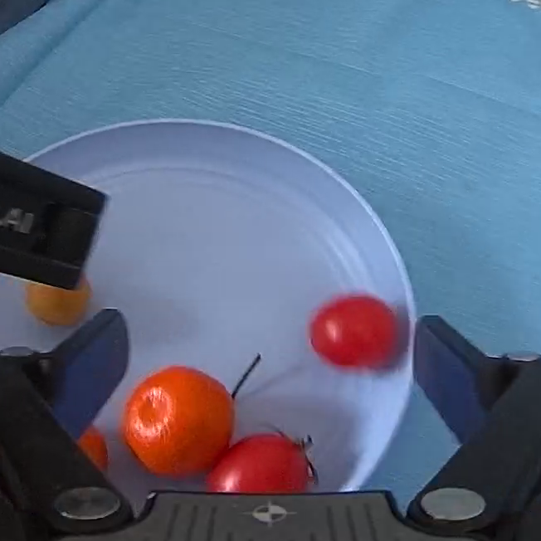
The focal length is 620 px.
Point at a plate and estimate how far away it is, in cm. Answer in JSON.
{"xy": [230, 234], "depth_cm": 26.3}
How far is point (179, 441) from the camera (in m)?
0.185
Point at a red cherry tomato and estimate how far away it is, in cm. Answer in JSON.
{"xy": [354, 331], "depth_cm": 21.1}
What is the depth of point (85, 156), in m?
0.275
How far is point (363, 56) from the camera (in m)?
0.349
